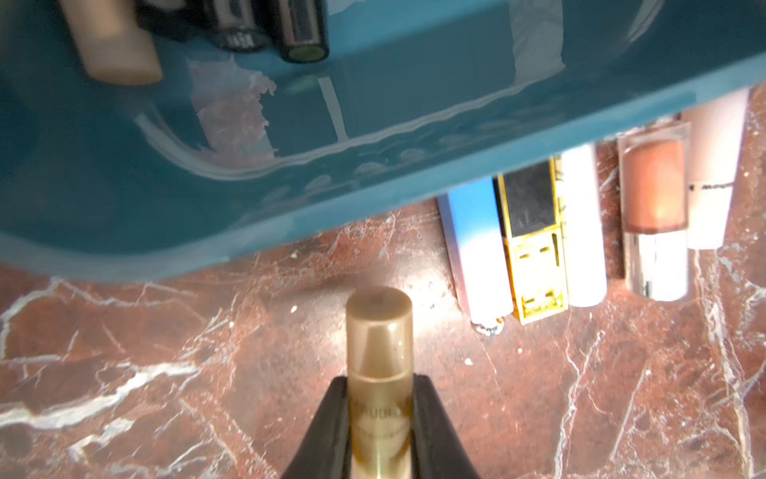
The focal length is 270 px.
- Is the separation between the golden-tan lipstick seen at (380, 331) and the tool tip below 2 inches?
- yes
